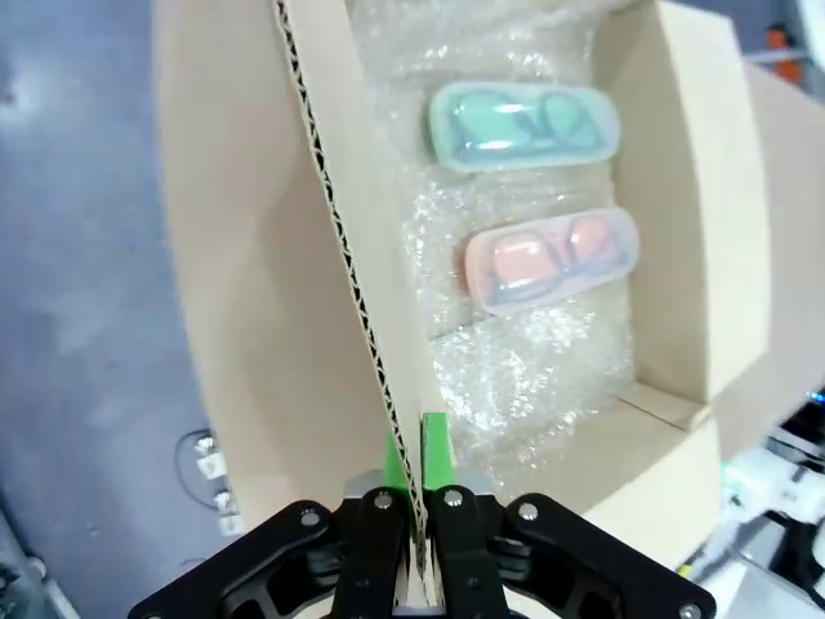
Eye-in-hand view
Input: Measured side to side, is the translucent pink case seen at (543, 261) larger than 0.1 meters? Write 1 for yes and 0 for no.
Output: 0
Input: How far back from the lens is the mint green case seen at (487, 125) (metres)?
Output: 0.307 meters
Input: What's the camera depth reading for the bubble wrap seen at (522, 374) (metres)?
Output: 0.366 meters
